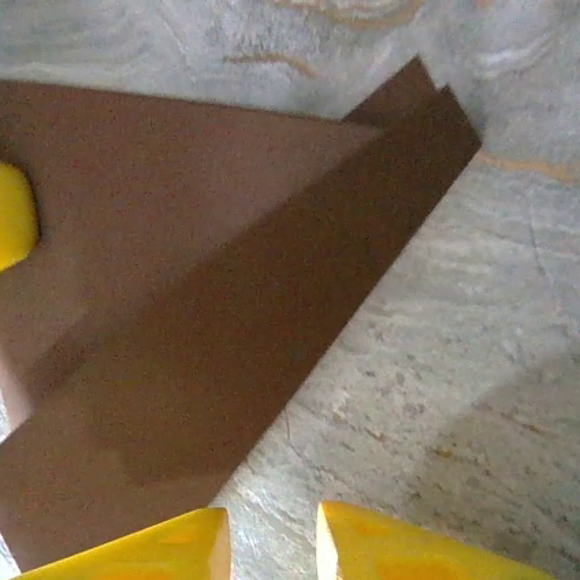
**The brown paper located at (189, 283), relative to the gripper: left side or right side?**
Left.

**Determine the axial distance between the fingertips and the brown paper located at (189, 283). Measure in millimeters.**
21 mm.

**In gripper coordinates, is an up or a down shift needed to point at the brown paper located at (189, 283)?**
Up.

